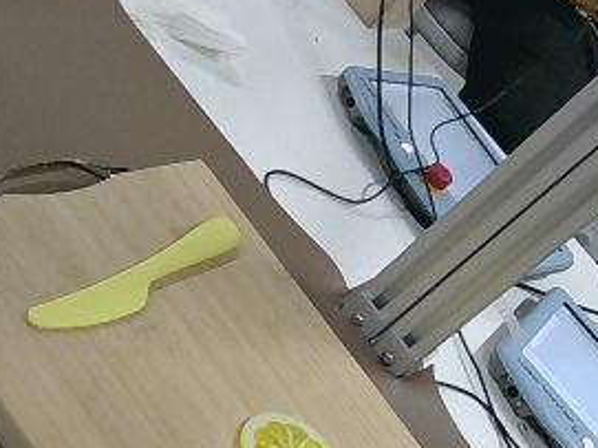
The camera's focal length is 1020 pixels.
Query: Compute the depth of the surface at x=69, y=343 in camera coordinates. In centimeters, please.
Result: That's 50.0 cm.
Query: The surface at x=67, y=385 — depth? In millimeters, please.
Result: I'd say 482 mm.
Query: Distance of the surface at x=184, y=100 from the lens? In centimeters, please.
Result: 73.7 cm or so.
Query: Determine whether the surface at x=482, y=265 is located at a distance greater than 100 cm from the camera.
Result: no
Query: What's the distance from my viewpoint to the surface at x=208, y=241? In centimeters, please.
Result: Maybe 60.9 cm.
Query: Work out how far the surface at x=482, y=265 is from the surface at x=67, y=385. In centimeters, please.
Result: They're about 26.5 cm apart.
